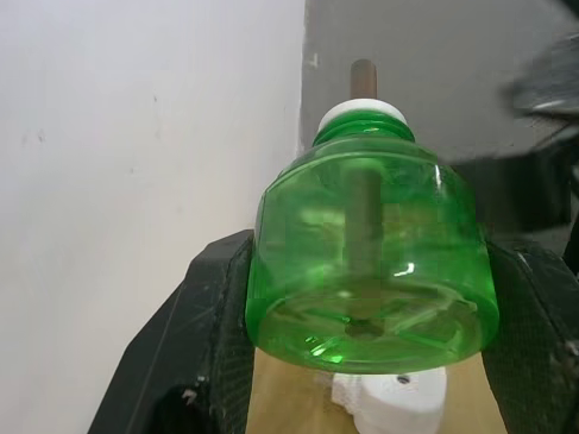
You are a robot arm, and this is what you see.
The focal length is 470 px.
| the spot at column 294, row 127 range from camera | 614 mm |
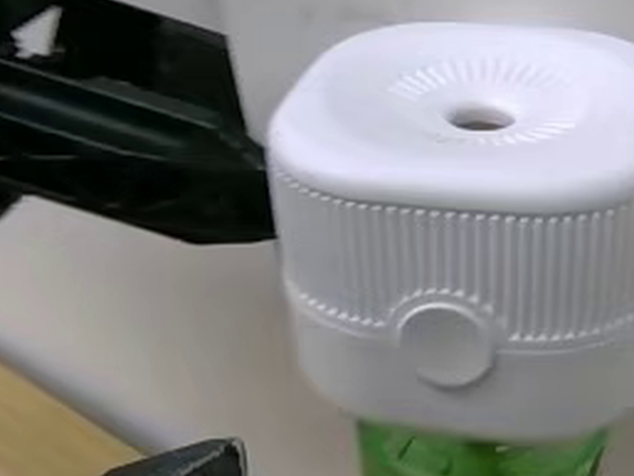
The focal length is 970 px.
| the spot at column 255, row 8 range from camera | 188 mm |
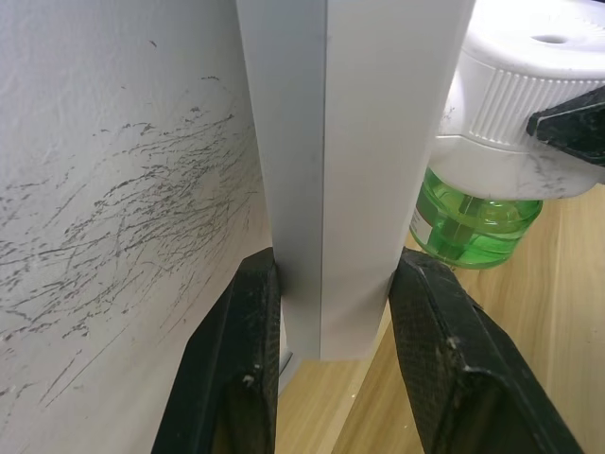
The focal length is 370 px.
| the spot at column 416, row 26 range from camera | 48 mm |
